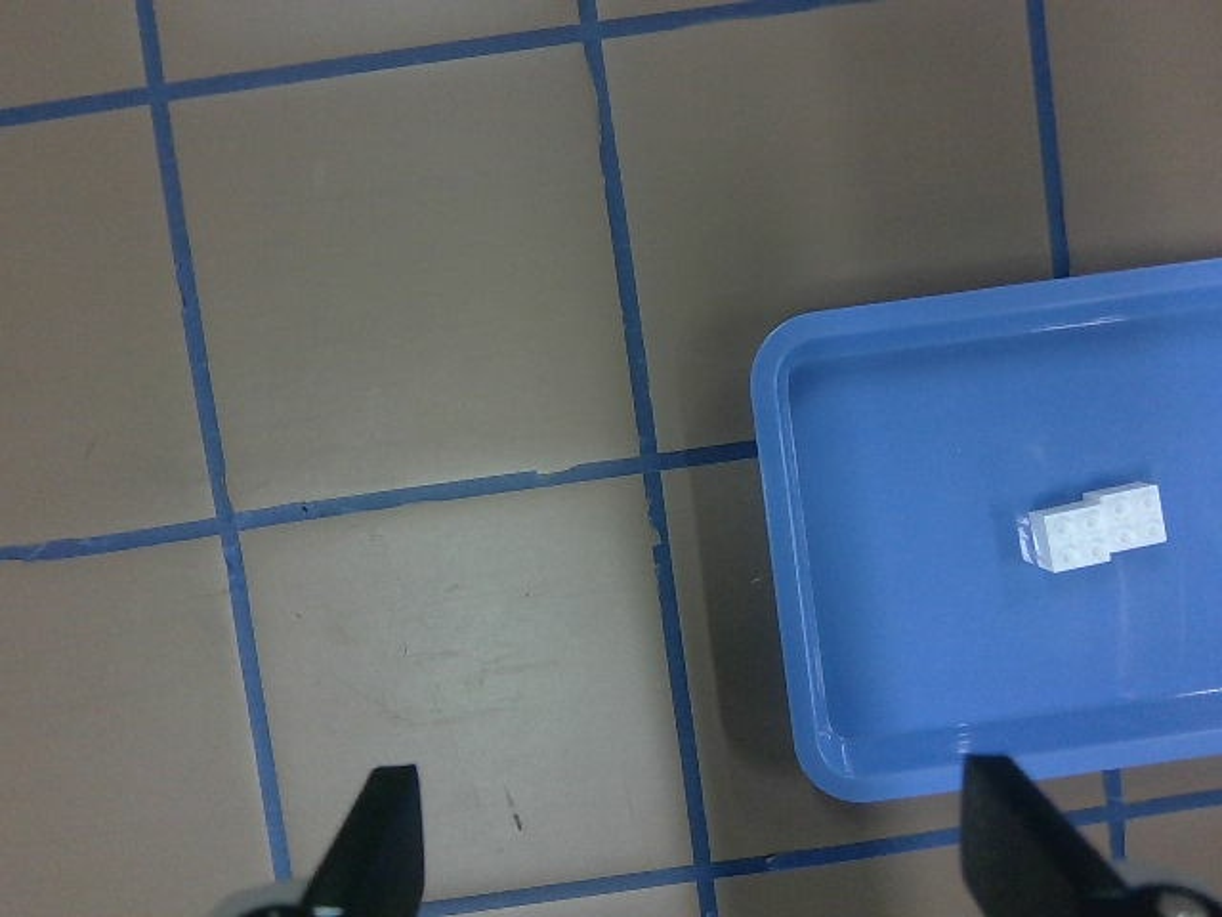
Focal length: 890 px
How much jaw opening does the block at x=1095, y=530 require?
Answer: ~38 mm
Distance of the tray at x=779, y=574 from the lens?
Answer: ~470 mm
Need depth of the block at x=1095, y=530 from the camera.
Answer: ~476 mm
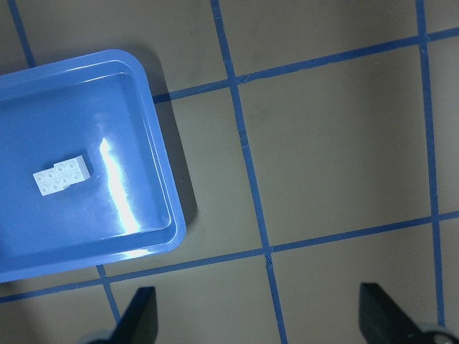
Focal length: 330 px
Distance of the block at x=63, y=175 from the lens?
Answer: ~438 mm
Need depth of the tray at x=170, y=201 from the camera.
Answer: ~434 mm
